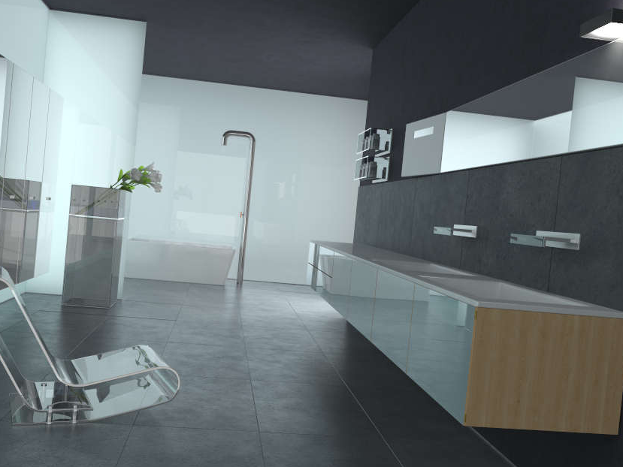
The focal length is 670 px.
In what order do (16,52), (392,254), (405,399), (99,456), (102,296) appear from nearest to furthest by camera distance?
(99,456) → (405,399) → (392,254) → (16,52) → (102,296)

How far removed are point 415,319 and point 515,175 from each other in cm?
128

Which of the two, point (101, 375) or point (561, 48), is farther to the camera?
point (101, 375)

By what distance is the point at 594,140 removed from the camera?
342 cm

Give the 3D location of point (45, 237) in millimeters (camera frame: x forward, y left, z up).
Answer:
(8092, 3246, -50)

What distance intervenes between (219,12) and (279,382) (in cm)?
491

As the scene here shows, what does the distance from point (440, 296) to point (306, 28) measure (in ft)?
19.8

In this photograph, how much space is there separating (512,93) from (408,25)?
336 cm

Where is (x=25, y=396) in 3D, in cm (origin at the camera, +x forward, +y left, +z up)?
(399, 172, -98)

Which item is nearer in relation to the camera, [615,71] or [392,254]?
[615,71]

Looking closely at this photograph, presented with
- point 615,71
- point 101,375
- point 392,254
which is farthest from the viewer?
point 392,254

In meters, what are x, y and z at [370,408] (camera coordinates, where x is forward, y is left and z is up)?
(4.98, -0.44, -1.30)

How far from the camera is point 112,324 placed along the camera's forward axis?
7241 millimetres

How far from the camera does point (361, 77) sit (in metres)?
11.2

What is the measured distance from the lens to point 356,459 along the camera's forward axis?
3.89 metres

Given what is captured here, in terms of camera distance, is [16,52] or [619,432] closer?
[619,432]

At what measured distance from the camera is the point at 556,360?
118 inches

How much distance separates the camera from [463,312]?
307 cm

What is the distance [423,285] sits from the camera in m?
3.69

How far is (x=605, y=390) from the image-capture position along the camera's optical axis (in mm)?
3033

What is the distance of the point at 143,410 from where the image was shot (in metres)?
4.40

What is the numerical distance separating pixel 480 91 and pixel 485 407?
2.93 meters

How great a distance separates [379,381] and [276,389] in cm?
106
